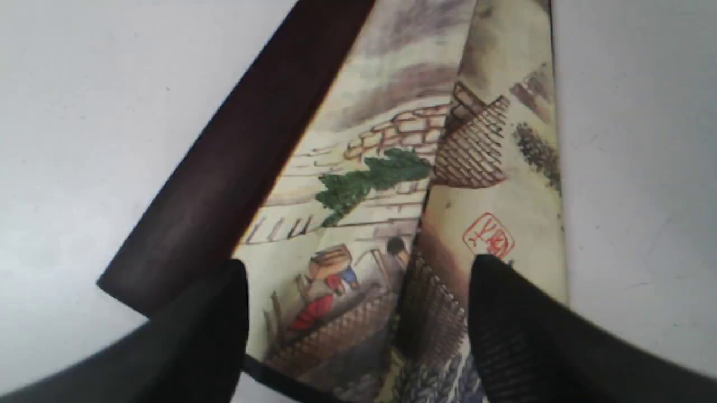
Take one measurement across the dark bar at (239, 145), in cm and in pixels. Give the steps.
Actual size ≈ 2.8 cm
Edge pixels: (208, 123), (278, 173)
Size in the image = sqrt((278 - 208)^2 + (173 - 123)^2) = 86 px
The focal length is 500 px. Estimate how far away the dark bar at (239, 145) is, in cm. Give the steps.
Depth = focal length * actual size / size in the image = 500 * 2.8 / 86 = 16.3 cm
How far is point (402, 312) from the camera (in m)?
0.154
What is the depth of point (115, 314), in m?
0.147
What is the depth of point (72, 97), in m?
0.161
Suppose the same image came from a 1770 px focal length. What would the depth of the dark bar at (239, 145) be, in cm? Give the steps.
Depth = focal length * actual size / size in the image = 1770 * 2.8 / 86 = 57.6 cm
